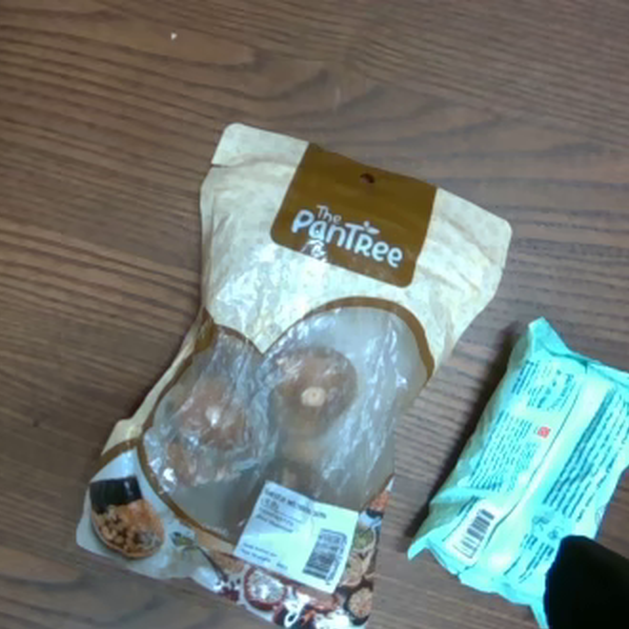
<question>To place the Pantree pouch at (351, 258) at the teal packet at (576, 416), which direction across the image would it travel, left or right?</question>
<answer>Right.</answer>
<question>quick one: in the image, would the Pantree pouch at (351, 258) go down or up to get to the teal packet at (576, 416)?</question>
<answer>Down.</answer>
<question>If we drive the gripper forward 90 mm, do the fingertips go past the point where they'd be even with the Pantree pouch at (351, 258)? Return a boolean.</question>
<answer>False</answer>
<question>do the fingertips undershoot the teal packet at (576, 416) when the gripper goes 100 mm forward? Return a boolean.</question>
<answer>True</answer>
